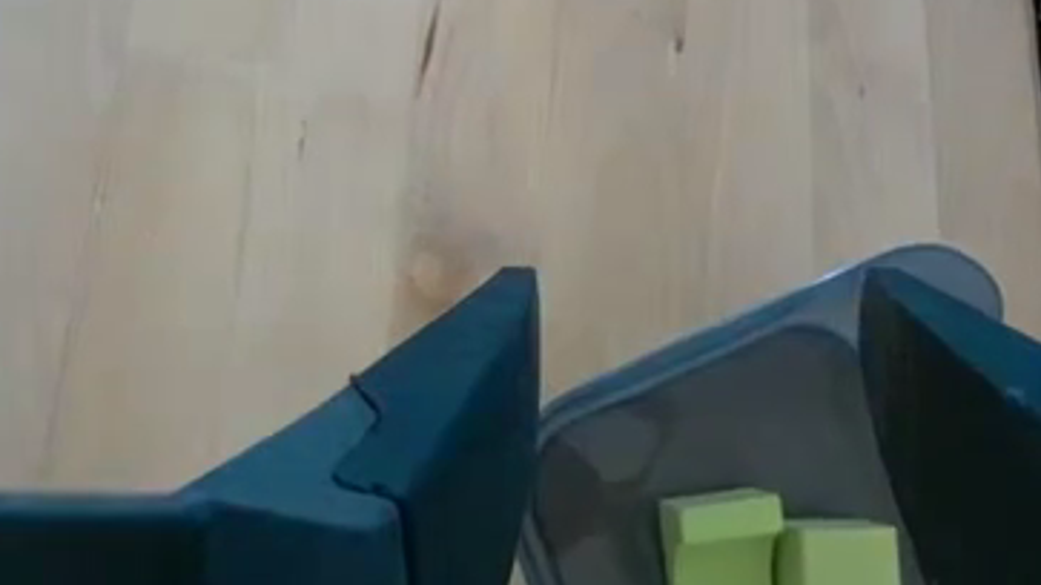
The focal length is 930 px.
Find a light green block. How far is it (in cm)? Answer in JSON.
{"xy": [838, 554], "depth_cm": 26.1}
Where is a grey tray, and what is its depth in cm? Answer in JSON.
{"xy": [729, 411], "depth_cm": 29.9}
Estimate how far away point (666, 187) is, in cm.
31.9
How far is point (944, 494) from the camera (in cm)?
7.7
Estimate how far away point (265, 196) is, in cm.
29.4
